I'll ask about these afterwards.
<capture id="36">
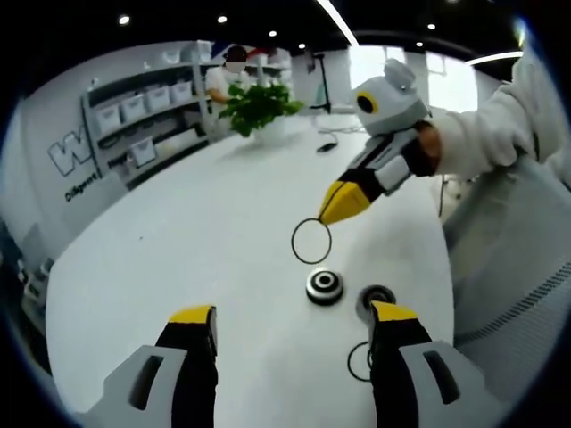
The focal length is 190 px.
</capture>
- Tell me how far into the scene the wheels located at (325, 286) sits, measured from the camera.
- 191 mm
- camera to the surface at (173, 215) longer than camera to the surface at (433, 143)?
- yes
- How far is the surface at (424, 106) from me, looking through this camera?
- 135 mm
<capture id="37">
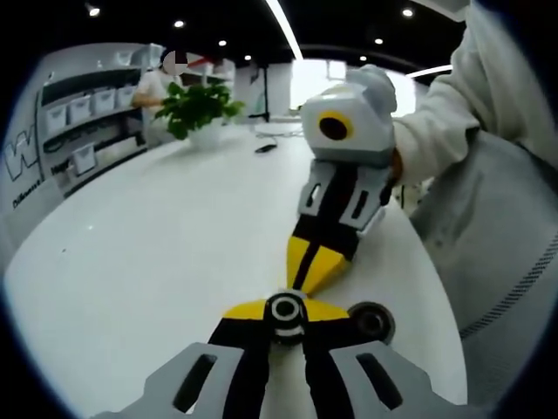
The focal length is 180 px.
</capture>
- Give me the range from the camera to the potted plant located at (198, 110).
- 549 mm
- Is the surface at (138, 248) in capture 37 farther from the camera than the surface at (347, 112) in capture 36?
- no
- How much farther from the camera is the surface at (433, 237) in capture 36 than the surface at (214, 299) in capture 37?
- 95 mm
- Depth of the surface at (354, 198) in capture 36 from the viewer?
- 162 mm
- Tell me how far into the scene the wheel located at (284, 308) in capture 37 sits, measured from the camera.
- 119 mm
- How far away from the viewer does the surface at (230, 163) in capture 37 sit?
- 481 mm
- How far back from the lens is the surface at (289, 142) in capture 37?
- 727 mm
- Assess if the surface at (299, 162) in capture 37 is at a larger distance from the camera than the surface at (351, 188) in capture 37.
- yes
